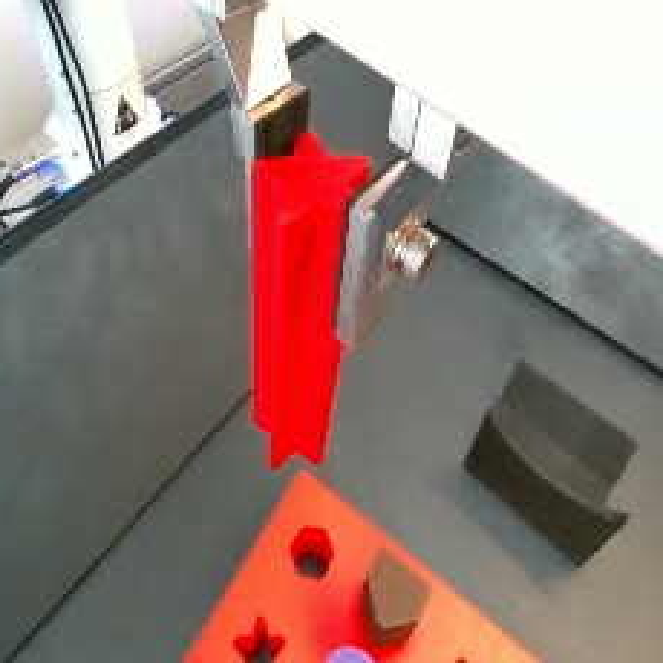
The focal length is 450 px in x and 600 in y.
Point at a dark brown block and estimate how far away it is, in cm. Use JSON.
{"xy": [396, 598], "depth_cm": 29.9}
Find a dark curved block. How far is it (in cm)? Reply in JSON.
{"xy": [563, 500], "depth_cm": 38.3}
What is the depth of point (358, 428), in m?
0.482
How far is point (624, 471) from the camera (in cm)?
45.1
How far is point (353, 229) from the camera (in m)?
0.114
